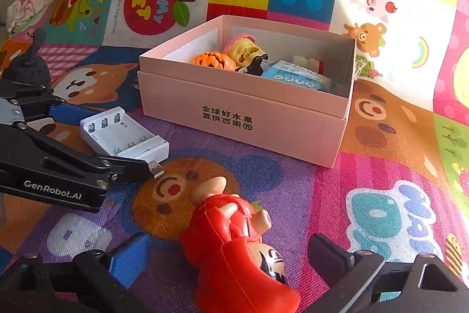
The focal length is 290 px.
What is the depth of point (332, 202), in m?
0.21
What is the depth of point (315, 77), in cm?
27.7
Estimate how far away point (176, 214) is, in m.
0.20
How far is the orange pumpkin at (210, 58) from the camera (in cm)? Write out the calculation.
Physical size ≈ 4.6 cm
Opposite edges: (195, 56), (235, 63)
Size in the image = √((235 - 195)² + (63 - 56)²) = 41 px
Distance = focal length · physical size / size in the image = 290 · 4.6 / 41 = 32.5 cm
